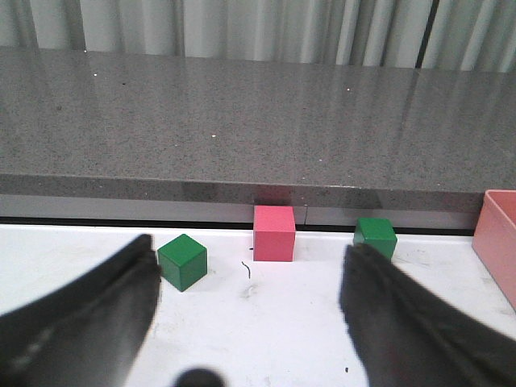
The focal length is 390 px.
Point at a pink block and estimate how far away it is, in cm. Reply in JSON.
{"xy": [275, 225], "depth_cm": 57.6}
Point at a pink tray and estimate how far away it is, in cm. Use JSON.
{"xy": [495, 233], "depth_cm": 57.4}
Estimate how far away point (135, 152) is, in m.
0.66
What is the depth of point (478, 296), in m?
0.56
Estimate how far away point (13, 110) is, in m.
0.77
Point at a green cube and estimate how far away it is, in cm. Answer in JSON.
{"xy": [183, 257], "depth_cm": 52.9}
